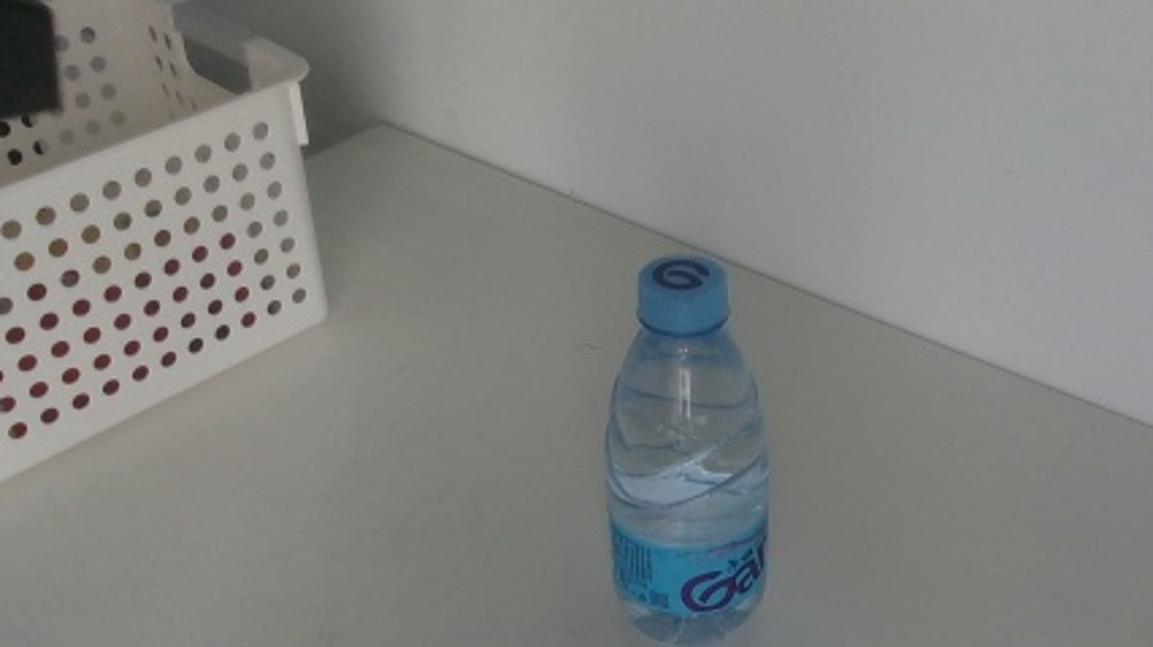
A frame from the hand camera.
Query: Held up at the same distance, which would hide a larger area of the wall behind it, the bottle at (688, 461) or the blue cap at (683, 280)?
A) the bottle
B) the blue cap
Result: A)
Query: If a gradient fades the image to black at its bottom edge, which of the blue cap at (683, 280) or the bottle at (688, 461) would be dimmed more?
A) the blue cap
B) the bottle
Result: B)
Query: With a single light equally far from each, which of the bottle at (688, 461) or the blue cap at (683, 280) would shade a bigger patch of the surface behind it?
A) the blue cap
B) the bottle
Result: B)
